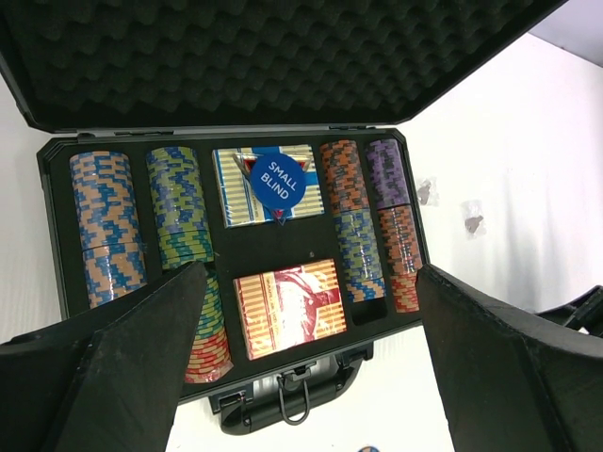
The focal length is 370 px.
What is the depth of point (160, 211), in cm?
27.7
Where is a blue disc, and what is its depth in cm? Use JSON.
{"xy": [277, 176], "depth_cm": 30.6}
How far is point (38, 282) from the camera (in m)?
0.287
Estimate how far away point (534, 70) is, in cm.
61.3
